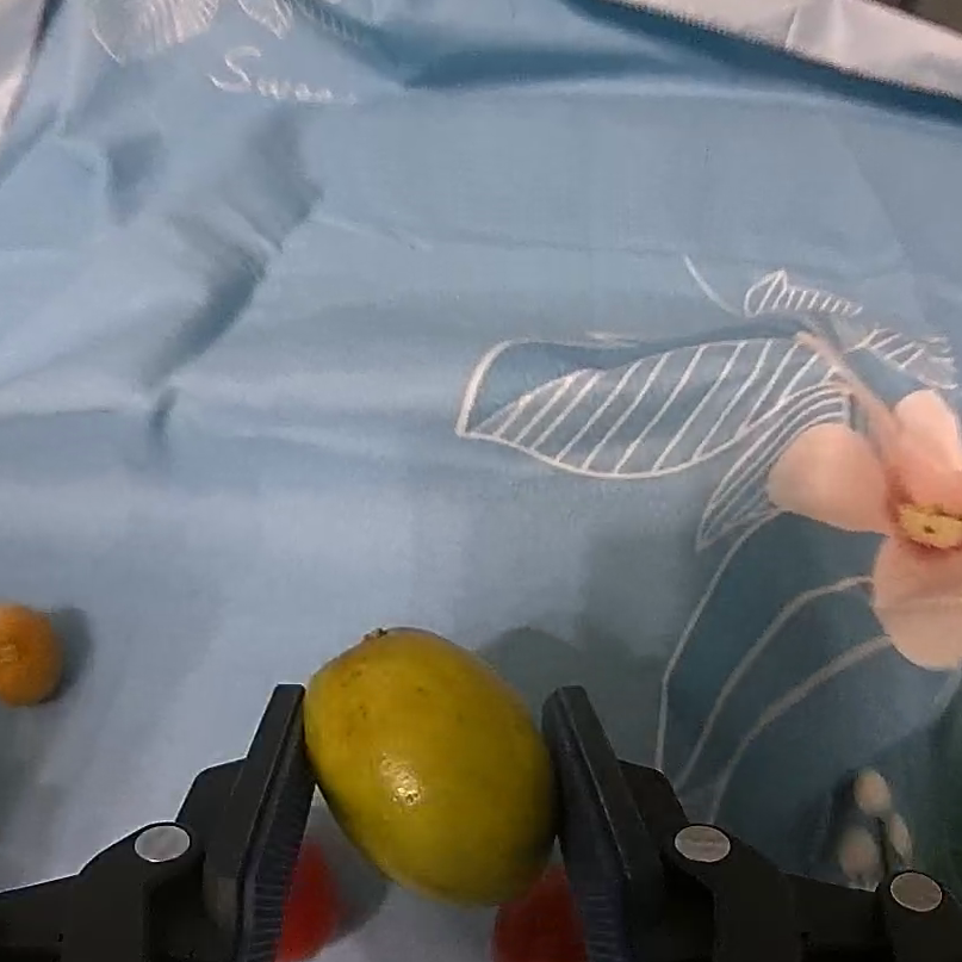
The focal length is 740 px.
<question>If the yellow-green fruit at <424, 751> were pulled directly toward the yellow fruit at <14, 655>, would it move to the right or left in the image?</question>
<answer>left</answer>
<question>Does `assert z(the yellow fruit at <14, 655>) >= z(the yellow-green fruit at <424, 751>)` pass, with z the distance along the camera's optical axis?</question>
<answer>yes</answer>
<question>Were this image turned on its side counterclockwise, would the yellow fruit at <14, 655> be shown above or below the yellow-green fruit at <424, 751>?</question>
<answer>below</answer>
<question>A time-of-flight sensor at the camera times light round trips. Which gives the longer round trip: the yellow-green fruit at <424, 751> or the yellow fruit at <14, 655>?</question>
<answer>the yellow fruit</answer>
